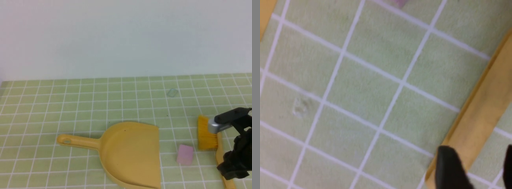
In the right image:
the spot at [377, 131] observed depth: 0.19 metres
farther from lens, the spot at [496, 6] or the spot at [363, 151]: the spot at [363, 151]
distance between the spot at [508, 91] and the handle near [480, 118]: 0.03 metres
camera range to the handle near [480, 118]: 0.17 metres
